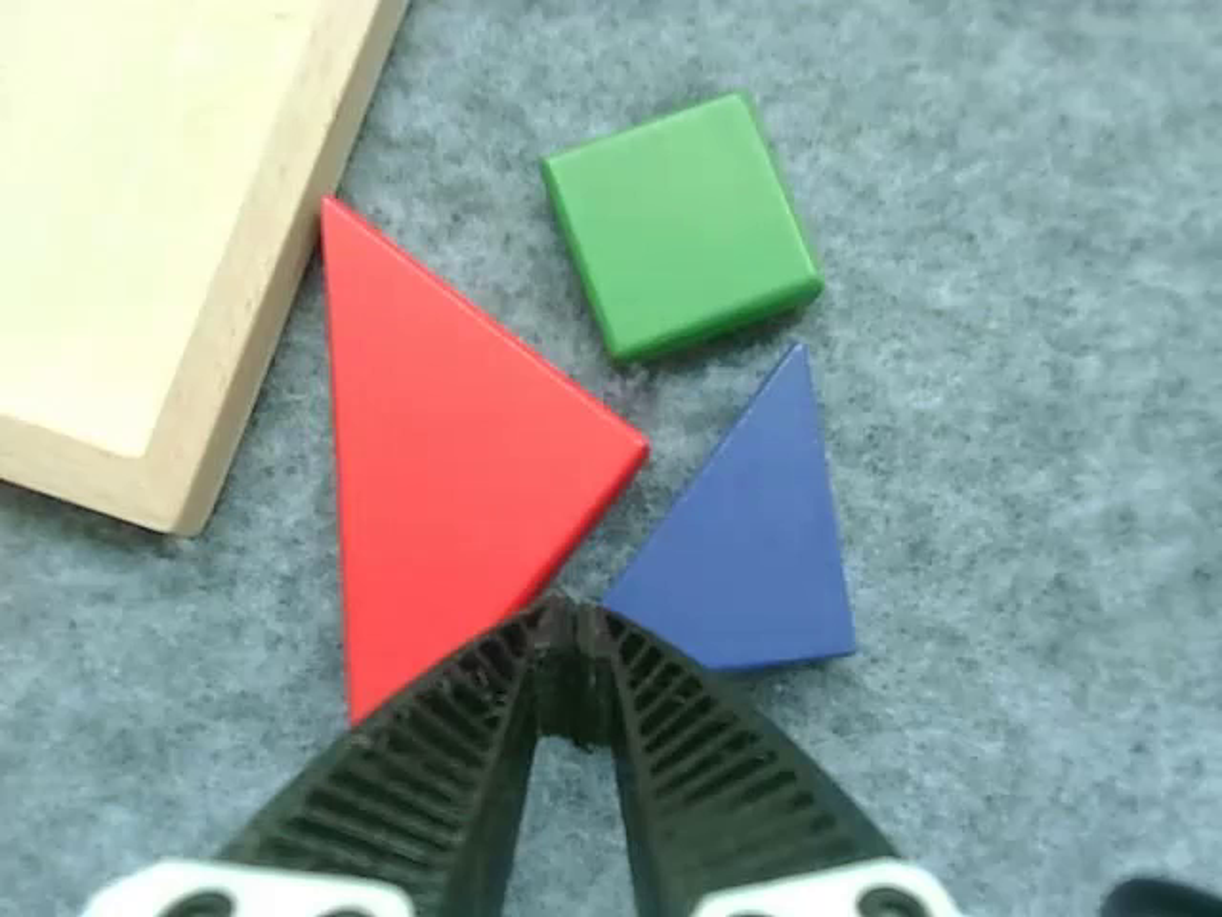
I need the actual distance from the green square at (678, 224) to the red triangle at (443, 461), not the on-screen one.
A. 3 in B. 1 in C. 2 in
C.
Would you say the green square at (678, 224) is wider than 2.3 in?
A. No B. Yes
A.
Give the depth of the red triangle at (443, 461) relative to the camera.
A. 5 in B. 9 in
A.
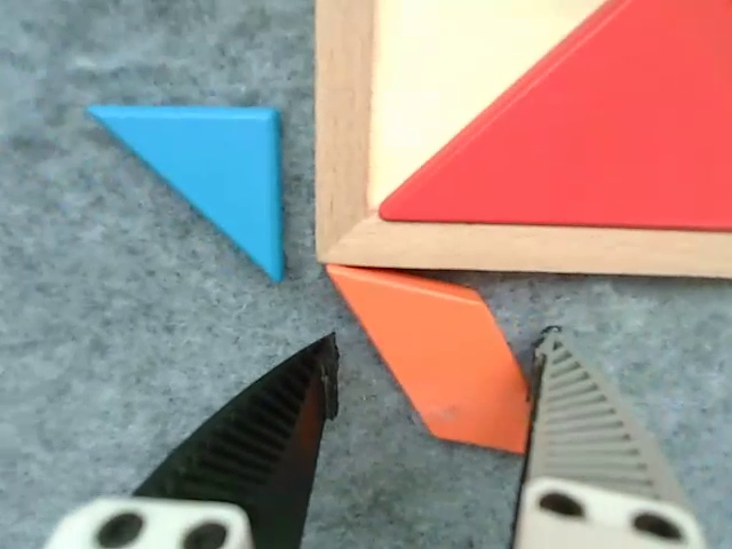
I need the actual distance from the orange parallelogram at (442, 350) to the square wooden tray at (342, 136), not the on-screen one.
A. 1 in B. 2 in
B.
Give the depth of the square wooden tray at (342, 136) relative to the camera.
A. 2 in B. 4 in C. 1 in
B.
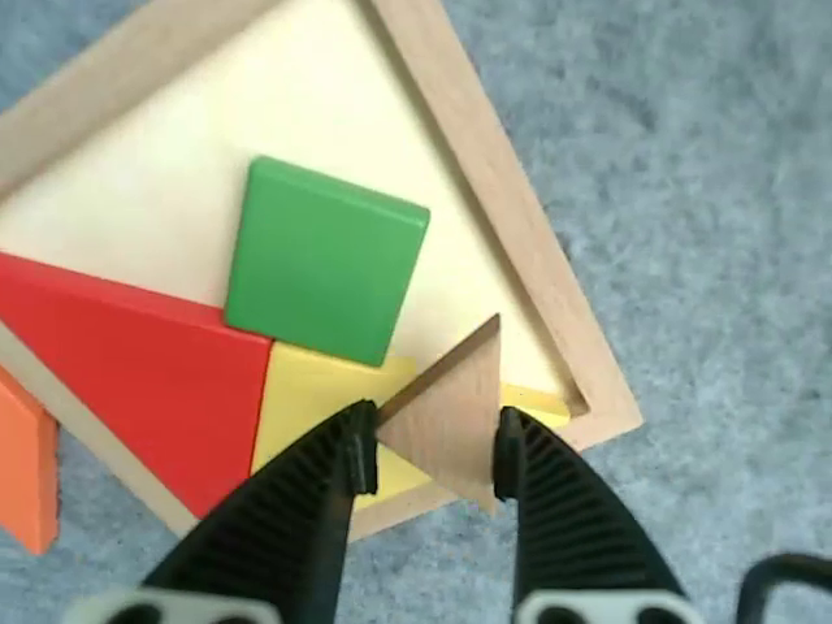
Give the depth of the large red triangle at (144, 365) relative to the camera.
5 in
